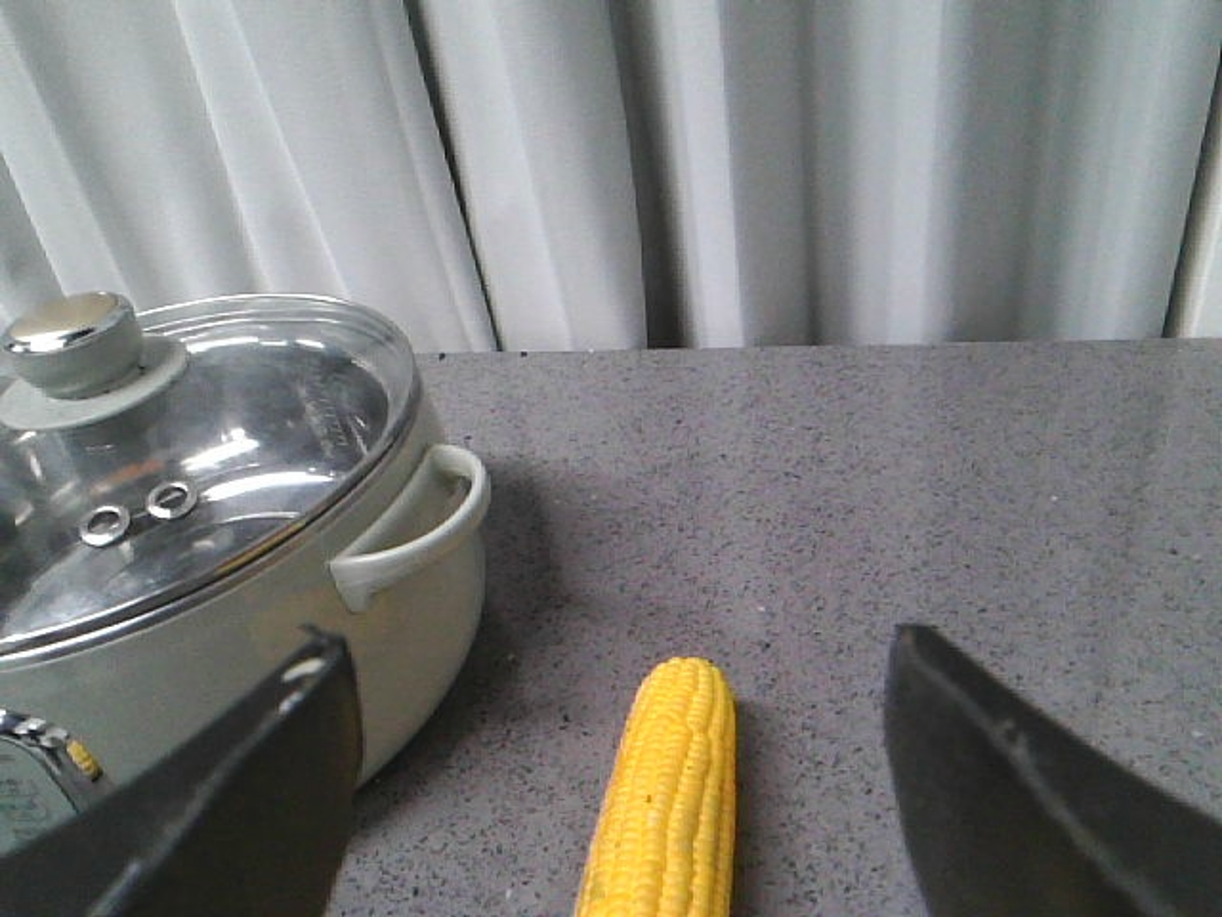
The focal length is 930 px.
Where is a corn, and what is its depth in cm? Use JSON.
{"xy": [659, 860], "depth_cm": 29.7}
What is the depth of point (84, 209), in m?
0.71
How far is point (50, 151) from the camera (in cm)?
68.5
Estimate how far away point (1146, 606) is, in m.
0.41
